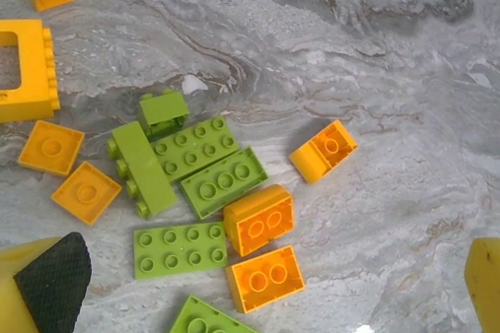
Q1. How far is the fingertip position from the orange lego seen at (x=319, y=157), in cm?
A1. 23.8 centimeters

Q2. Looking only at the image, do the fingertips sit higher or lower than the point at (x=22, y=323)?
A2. higher

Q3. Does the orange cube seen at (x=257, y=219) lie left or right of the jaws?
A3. left

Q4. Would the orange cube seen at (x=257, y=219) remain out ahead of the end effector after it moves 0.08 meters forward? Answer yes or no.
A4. yes

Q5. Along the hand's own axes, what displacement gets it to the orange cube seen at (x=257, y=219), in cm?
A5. left by 1.0 centimeters, down by 11.5 centimeters, forward by 14.8 centimeters

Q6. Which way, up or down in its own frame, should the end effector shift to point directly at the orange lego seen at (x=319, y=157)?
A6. down

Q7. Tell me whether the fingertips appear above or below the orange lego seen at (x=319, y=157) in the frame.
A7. below

